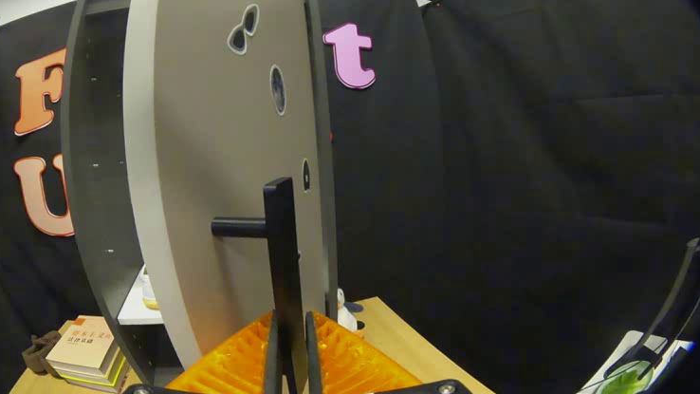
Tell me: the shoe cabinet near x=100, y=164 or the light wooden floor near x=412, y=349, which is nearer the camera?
The shoe cabinet.
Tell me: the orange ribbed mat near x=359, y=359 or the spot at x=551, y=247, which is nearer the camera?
The orange ribbed mat near x=359, y=359.
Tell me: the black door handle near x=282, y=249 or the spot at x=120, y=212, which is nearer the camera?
The black door handle near x=282, y=249.
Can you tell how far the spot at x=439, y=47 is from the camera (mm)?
1071 mm, roughly.
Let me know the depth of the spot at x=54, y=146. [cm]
The camera is 58.0 cm from the spot at x=54, y=146.
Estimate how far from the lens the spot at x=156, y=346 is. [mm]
Close to 499 mm.
